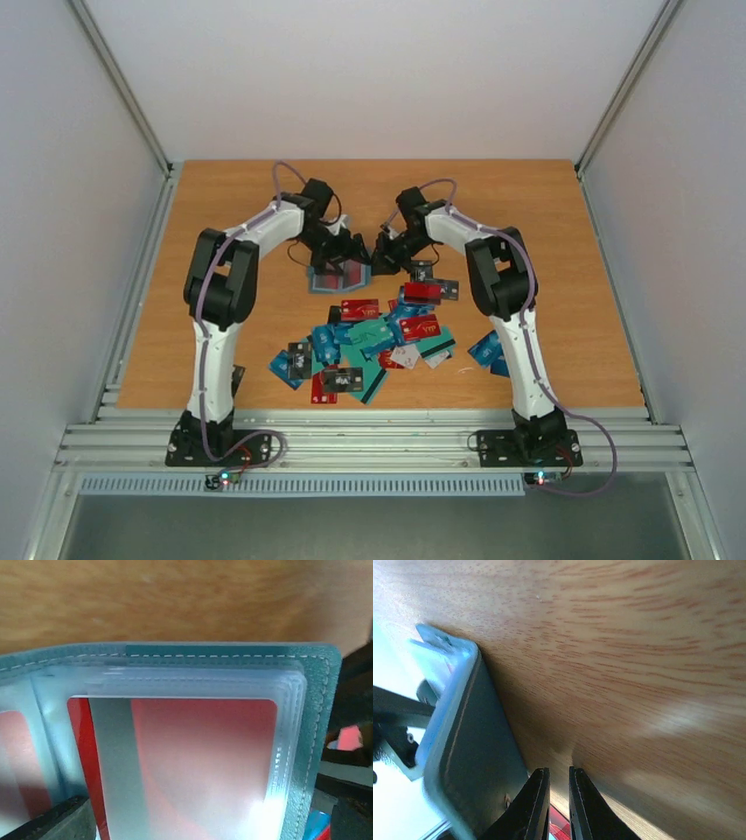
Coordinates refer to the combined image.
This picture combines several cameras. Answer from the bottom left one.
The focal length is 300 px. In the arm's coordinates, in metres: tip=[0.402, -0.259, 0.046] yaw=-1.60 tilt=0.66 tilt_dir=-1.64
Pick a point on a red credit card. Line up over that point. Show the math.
Red credit card: at (198, 771)
Spot straight below the gripper: (207, 807)
Error right in the image ≈ -0.002 m
Error up in the image ≈ 0.015 m
Image right, in the arm's axes = (cos(yaw), sin(yaw)) = (cos(-1.60), sin(-1.60)) = (-0.029, -1.000)
Image up, in the arm's axes = (-sin(yaw), cos(yaw)) = (1.000, -0.029)
Move = error right × image right + error up × image up = -0.002 × (-0.029, -1.000) + 0.015 × (1.000, -0.029) = (0.015, 0.002) m
Goal = tip + move = (0.402, -0.259) + (0.015, 0.002) = (0.417, -0.257) m
Length of the move = √(0.015² + 0.002²) = 0.015 m
Lined up already (within 0.02 m)? 0.015 < 0.02, so yes
